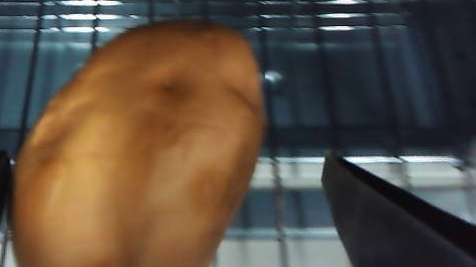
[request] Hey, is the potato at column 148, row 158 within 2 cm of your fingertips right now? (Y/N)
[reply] N
